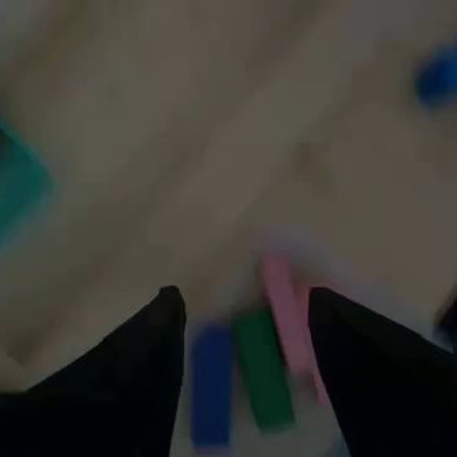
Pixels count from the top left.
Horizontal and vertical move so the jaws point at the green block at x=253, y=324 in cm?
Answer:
Right by 1.6cm, down by 9.0cm.
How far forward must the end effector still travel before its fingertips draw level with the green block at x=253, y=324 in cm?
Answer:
13.0cm.
